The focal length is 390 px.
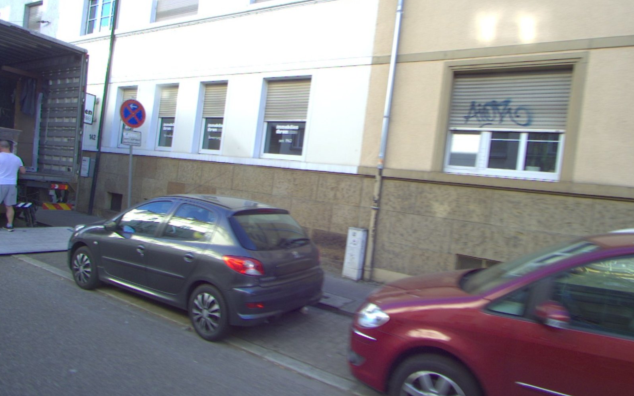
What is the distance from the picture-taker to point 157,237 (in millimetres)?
4667

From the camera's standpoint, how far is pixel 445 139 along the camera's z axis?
6.86m

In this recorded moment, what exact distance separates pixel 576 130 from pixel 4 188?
10.0 m

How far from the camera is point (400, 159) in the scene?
23.4 feet

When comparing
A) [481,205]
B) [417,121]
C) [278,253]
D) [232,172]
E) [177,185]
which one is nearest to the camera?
[278,253]

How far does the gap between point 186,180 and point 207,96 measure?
2.14 metres

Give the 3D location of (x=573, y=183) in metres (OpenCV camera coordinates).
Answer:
(3.75, -0.20, 5.67)

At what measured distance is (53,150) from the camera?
31.6 feet

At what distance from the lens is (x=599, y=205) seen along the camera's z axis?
550 cm

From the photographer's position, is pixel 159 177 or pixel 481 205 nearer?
pixel 481 205

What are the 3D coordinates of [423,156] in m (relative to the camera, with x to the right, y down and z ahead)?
(1.88, -0.70, 6.93)

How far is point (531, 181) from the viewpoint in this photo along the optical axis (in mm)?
5921

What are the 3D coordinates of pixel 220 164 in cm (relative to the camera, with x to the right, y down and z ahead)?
(-231, -76, 950)

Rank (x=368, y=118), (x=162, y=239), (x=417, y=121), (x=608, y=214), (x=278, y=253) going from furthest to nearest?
(x=368, y=118) → (x=417, y=121) → (x=608, y=214) → (x=162, y=239) → (x=278, y=253)

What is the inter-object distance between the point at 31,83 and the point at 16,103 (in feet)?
2.96

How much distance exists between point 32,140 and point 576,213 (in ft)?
37.5

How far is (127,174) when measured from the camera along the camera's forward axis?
1148cm

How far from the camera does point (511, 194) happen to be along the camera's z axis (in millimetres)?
6114

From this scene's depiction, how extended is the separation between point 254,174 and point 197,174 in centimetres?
184

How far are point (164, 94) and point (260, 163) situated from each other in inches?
171

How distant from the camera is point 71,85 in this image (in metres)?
9.16

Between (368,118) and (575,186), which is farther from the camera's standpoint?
(368,118)

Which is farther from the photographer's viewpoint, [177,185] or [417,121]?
[177,185]
